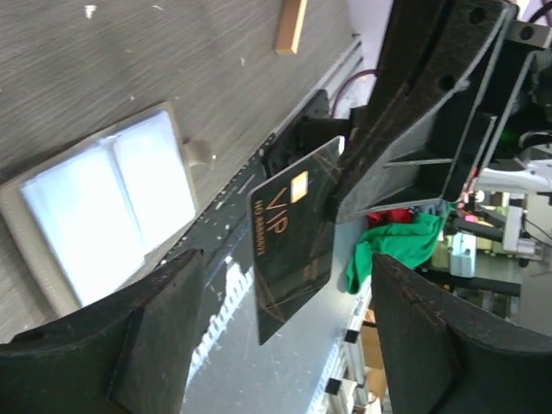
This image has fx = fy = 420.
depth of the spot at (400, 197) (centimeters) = 21.1
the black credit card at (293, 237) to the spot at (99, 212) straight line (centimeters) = 16.4
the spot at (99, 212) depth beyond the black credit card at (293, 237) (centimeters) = 10.9
